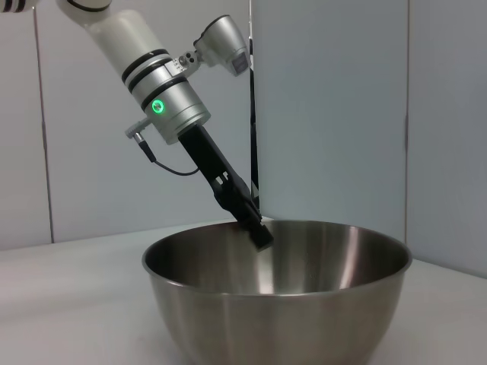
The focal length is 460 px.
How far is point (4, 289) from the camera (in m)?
0.585
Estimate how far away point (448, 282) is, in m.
0.575
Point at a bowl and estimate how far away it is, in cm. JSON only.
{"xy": [312, 299], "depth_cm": 28.4}
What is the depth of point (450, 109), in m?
0.588
